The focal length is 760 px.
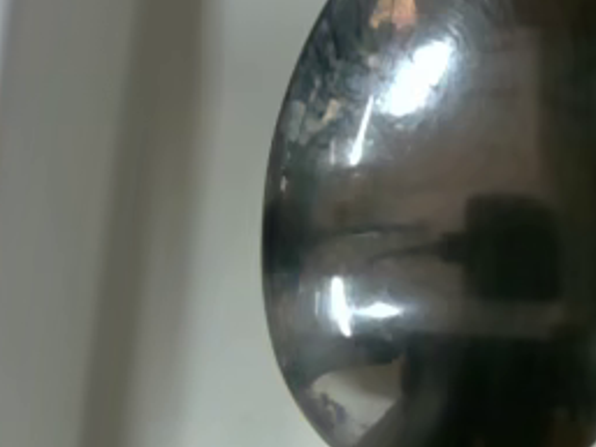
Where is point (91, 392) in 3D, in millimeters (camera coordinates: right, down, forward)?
(-60, 50, 237)

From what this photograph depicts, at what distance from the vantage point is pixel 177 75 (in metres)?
0.249

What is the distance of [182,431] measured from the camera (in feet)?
0.767

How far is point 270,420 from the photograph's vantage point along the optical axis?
22.9 centimetres

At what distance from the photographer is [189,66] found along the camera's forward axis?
248 mm

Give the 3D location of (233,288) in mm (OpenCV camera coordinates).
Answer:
(-19, 20, 238)

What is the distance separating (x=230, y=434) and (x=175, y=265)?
2.13 inches

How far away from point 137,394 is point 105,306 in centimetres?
2.9

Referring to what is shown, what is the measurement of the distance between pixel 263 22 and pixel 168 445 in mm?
134

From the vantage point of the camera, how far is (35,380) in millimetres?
228

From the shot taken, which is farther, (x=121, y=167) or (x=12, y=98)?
(x=121, y=167)

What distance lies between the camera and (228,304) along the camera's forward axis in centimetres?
23.7

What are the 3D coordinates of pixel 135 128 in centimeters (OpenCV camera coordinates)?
(-4.9, -3.0, 24.9)

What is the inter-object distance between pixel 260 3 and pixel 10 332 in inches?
4.81

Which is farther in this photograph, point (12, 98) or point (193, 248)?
point (193, 248)

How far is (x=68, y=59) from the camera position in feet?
0.774

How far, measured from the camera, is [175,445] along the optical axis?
0.234m

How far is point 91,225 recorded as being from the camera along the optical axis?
24.5 cm

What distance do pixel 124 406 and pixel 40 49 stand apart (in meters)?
0.106

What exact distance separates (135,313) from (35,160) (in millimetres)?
53
